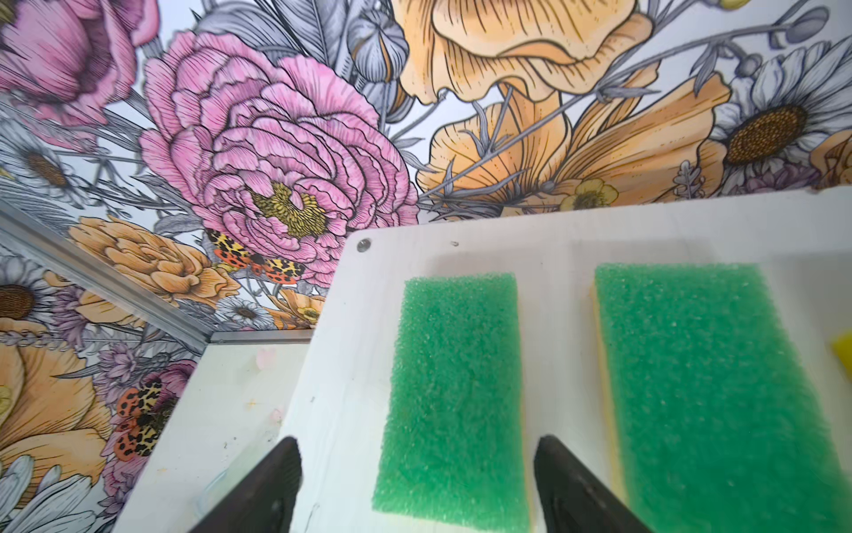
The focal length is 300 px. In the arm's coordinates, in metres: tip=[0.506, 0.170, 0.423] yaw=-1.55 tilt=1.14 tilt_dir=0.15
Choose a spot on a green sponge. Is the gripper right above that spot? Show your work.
Green sponge: at (451, 465)
Going straight down, the gripper lands at: (443, 473)
Gap right in the picture ≈ 0.003 m
Gap up in the picture ≈ 0.003 m
Picture right, in the arm's axes = (cos(yaw), sin(yaw)) = (cos(-1.55), sin(-1.55)) = (0.021, -1.000)
Picture up, in the arm's axes = (-sin(yaw), cos(yaw)) = (1.000, 0.021)
Move = gap right × picture right + gap up × picture up = 0.003 × (0.021, -1.000) + 0.003 × (1.000, 0.021) = (0.003, -0.003) m
New position = tip + move = (0.506, 0.170) + (0.003, -0.003) = (0.509, 0.167) m
Distance to move = √(0.003² + (-0.003)²) = 0.004 m
Lined up (within 0.02 m)? 0.004 < 0.02, so yes
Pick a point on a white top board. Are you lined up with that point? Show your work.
White top board: at (705, 228)
Going straight down, the gripper lands at: (443, 473)
Gap right in the picture ≈ 0.164 m
Gap up in the picture ≈ 0.116 m
Picture right, in the arm's axes = (cos(yaw), sin(yaw)) = (cos(-1.55), sin(-1.55)) = (0.021, -1.000)
Picture up, in the arm's axes = (-sin(yaw), cos(yaw)) = (1.000, 0.021)
Move = gap right × picture right + gap up × picture up = 0.164 × (0.021, -1.000) + 0.116 × (1.000, 0.021) = (0.119, -0.162) m
New position = tip + move = (0.506, 0.170) + (0.119, -0.162) = (0.625, 0.008) m
Distance to move = √(0.119² + (-0.162)²) = 0.201 m
Lined up (within 0.02 m)? 0.201 ≥ 0.02, so no
